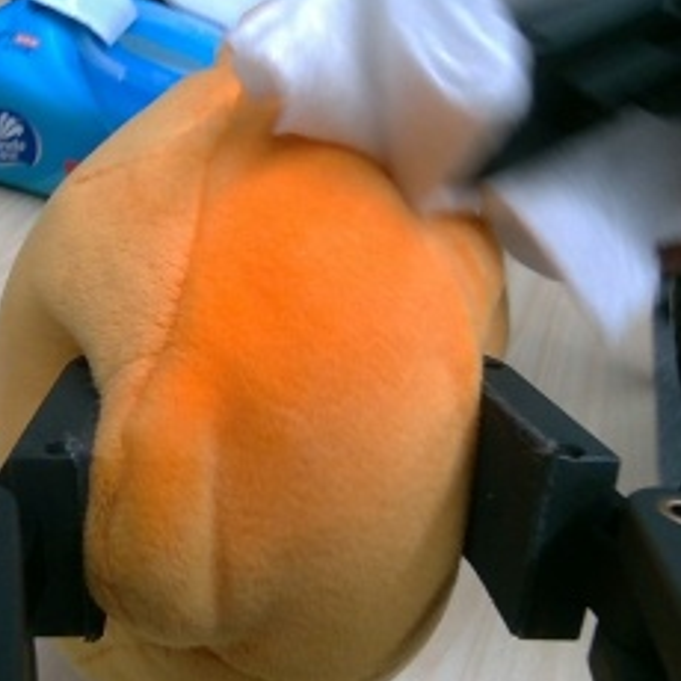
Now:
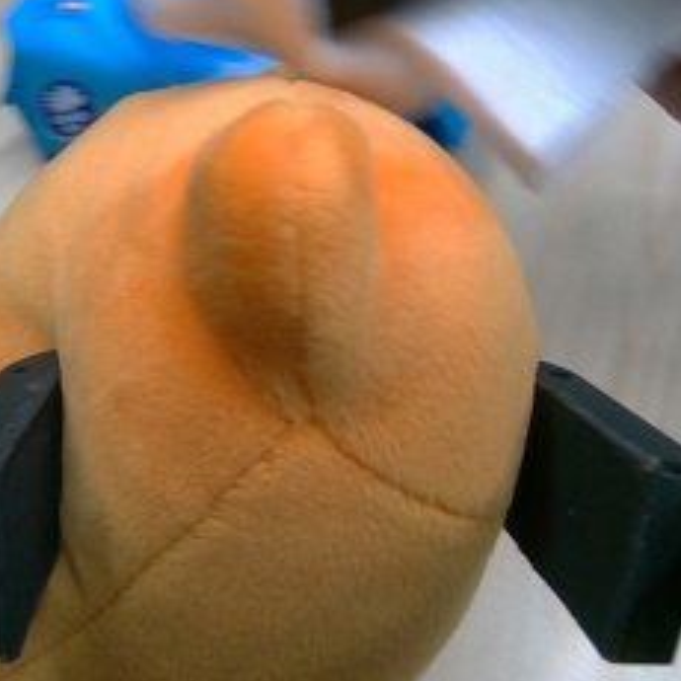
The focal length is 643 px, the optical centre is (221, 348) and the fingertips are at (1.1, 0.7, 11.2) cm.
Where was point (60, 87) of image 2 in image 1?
[2, 114]
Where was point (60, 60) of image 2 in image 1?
[6, 90]
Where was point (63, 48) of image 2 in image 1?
[11, 79]
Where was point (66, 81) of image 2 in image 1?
[9, 110]
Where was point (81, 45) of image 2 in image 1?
[30, 80]
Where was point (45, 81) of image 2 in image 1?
out of view
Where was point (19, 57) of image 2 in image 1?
out of view
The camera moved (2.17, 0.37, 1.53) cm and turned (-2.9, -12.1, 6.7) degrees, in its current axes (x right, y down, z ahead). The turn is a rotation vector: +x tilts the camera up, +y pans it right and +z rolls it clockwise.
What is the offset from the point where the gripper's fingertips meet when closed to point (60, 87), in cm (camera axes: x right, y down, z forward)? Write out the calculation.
Same point in image 1: (2, 114)
Lens distortion: small
With the camera's turn undone = (2, 114) rotated by (2.9, 12.1, -6.7) degrees = (116, 108)
Shift in x = 116 − 60 = 56 px
Pixels from centre = 116 − 221 = -105 px
Depth = (focal length × move right − pixels from centre × move ahead) ÷ shift = (643 × 2.17 − (-105) × 1.53) ÷ 56 = (1395.31 − (-160.65)) ÷ 56 = 1555.96 ÷ 56 = 27.8 cm
Right of the camera = (x − centre x) × depth ÷ focal length = (60 − 221) × 27.8 ÷ 643 = -7.0 cm
Down from the camera = (y − centre y) × depth ÷ focal length = (87 − 348) × 27.8 ÷ 643 = -11.3 cm
From the fingertips = (right, down, depth) − fingertips = (-7.0, -11.3, 27.8) − (1.1, 0.7, 11.2) = (-8.1, -12.0, 16.6) cm
If I closed now, would that point be between the fingertips? no
